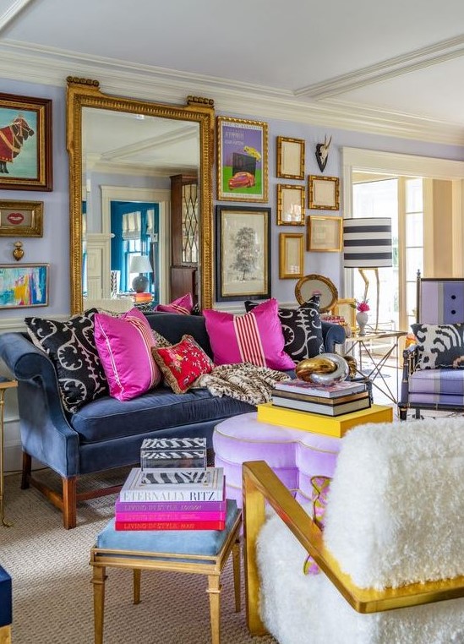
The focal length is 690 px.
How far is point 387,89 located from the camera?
5.07 metres

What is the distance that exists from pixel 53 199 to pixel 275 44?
1.63 meters

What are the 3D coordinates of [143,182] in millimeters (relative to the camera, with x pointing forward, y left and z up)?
(4641, 595, 932)

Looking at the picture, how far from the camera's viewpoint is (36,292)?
4238 millimetres

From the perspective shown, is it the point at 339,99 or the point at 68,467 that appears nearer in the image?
the point at 68,467

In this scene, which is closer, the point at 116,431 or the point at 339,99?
the point at 116,431

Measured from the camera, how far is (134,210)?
460 centimetres

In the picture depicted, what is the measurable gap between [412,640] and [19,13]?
3.34 meters

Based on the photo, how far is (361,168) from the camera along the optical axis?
595 centimetres

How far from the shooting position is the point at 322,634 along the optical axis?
1660mm

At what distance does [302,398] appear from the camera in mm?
2939

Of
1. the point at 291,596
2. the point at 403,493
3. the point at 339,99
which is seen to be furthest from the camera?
the point at 339,99

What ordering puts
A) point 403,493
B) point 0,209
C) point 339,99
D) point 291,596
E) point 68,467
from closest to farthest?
point 403,493, point 291,596, point 68,467, point 0,209, point 339,99

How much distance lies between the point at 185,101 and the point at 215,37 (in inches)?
36.7

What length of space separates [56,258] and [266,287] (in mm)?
1724

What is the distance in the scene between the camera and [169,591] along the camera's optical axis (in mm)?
2594

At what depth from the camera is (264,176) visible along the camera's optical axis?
527 cm

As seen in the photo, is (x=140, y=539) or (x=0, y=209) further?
(x=0, y=209)

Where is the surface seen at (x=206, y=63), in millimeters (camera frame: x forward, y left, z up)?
(4426, 162, 1651)

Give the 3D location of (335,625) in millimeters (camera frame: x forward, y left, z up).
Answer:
(1544, -230, -678)

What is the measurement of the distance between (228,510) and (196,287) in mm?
2885

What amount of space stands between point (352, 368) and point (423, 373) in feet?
1.64

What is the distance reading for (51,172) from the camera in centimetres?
424
